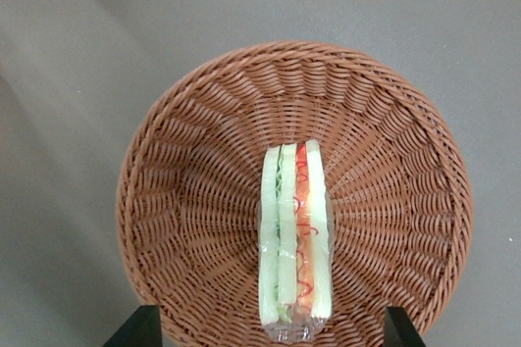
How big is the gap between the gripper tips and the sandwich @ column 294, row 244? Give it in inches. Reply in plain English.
Measured from the fingertips, the sandwich @ column 294, row 244 is 4.1 inches away.
